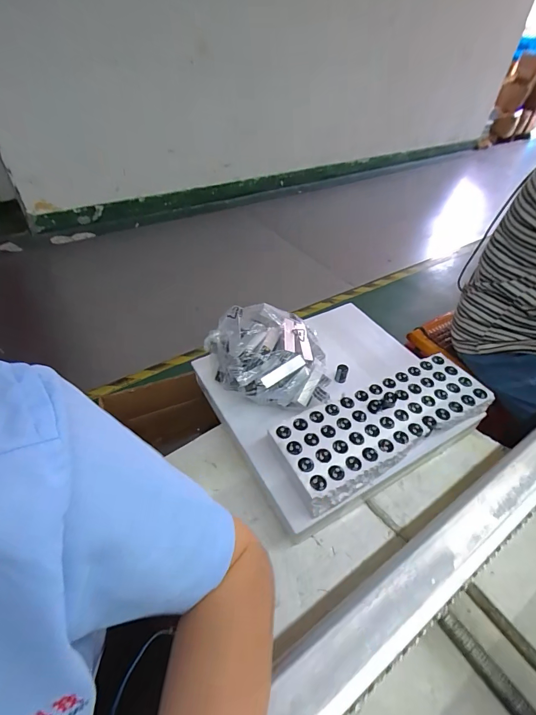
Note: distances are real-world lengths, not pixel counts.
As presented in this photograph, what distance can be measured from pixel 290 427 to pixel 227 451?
0.508ft

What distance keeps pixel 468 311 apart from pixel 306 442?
23.40 inches

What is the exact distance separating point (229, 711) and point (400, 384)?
0.54 metres

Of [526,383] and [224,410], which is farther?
[526,383]

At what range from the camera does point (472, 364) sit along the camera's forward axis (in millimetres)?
879

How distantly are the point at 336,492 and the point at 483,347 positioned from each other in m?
0.58

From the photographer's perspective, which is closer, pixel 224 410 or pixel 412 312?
pixel 224 410

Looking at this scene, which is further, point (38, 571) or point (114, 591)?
point (114, 591)

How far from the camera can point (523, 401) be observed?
0.81 metres

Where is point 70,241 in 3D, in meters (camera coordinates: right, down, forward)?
(-1.392, -0.813, 2.508)

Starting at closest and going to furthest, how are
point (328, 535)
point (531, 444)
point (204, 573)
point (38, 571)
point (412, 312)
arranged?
1. point (38, 571)
2. point (204, 573)
3. point (531, 444)
4. point (328, 535)
5. point (412, 312)

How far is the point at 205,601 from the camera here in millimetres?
247

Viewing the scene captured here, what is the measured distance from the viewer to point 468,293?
2.840 ft

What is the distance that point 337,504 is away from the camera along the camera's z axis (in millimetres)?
525

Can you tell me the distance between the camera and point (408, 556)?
12.59 inches

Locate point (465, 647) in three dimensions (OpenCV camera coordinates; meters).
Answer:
(0.187, 0.275, 0.338)

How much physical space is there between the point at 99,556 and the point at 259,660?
12.6 cm

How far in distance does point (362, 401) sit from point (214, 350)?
11.08 inches

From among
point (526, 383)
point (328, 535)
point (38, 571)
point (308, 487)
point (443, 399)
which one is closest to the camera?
point (38, 571)

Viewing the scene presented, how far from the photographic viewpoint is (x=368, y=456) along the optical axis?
0.54 meters

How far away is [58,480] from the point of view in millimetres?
147

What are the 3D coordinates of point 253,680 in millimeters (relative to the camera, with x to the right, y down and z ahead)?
(-9, 195, 215)

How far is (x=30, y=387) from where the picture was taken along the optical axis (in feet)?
0.55
